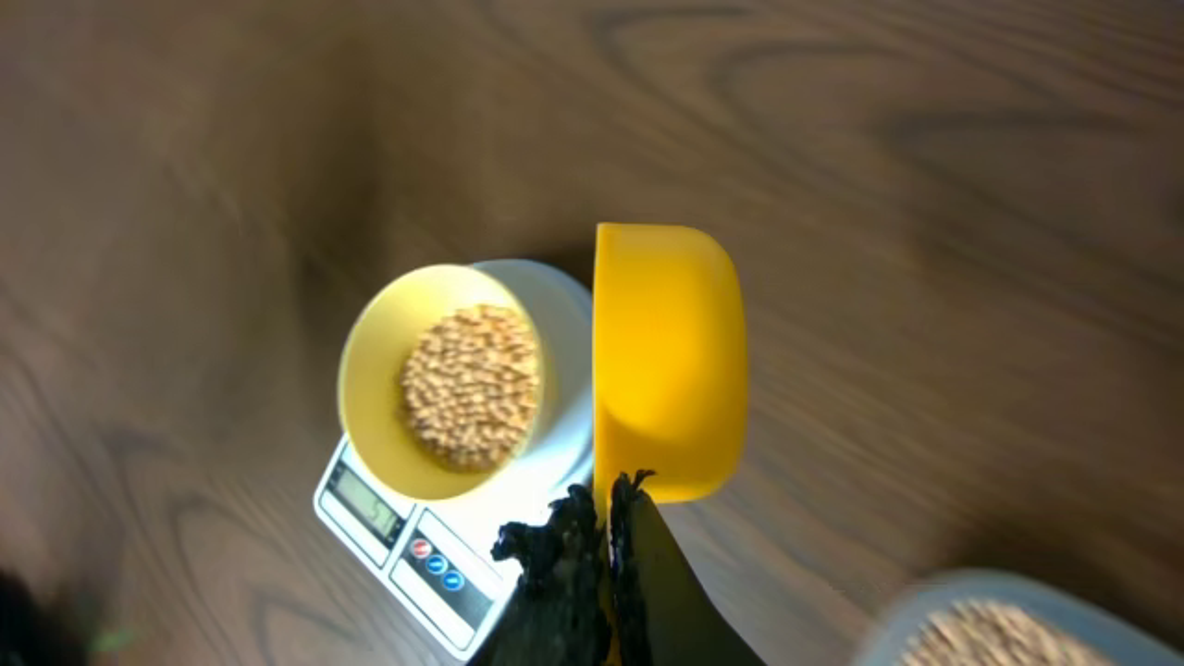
how wide the yellow scoop at (668, 317) is, in millimeters? Number only. 30
The yellow scoop at (668, 317) length, in millimeters? Number only. 56
Distance of the yellow scoop at (668, 317) from the lens, in millimeters? Number only. 112
